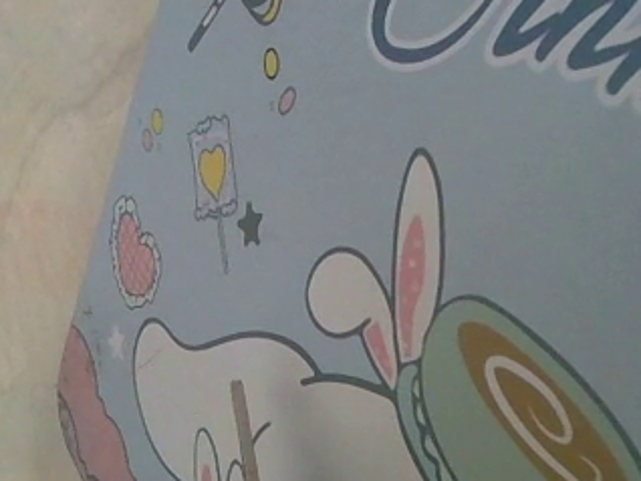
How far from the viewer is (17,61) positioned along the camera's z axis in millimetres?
390

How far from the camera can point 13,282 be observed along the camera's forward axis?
1.288ft

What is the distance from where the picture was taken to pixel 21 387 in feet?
1.263

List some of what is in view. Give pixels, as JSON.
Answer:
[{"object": "key", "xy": [246, 445]}]

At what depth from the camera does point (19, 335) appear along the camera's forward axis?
38.7 centimetres

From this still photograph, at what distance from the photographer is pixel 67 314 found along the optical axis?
34.0 cm

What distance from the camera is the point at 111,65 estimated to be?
309mm

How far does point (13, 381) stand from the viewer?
1.287 feet
